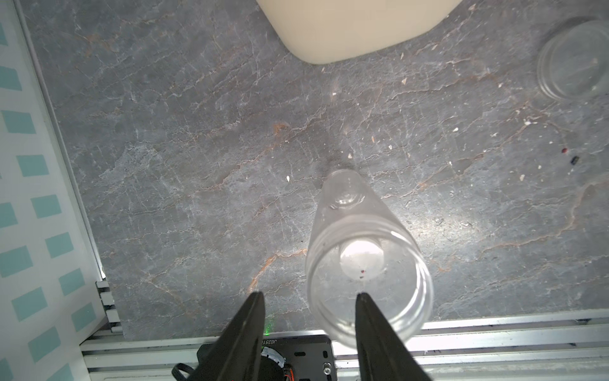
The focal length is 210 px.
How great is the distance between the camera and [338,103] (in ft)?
0.801

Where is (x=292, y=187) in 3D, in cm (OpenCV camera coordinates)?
(-1.9, 0.3, 26.5)

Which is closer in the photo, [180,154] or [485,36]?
[485,36]

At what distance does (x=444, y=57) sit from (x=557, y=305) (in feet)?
0.996

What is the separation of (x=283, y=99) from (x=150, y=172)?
0.657 ft

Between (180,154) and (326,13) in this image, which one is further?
(180,154)

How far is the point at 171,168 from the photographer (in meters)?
0.279

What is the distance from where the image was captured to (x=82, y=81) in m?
0.274

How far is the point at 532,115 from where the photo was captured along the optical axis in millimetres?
226

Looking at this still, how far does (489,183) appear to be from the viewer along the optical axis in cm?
24.0

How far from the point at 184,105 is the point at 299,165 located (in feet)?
0.524

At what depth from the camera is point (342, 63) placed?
9.37 inches

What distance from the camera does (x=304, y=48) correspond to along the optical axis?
19.1cm

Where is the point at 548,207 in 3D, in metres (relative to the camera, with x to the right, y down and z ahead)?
(0.270, 0.024, 0.238)

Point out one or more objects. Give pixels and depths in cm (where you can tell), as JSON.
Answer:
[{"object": "desk", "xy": [165, 165], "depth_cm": 27.9}, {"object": "clear jar", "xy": [365, 264]}]

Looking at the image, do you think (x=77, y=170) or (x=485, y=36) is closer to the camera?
(x=485, y=36)

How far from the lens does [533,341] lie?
264 millimetres

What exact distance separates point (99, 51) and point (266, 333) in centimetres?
40.9
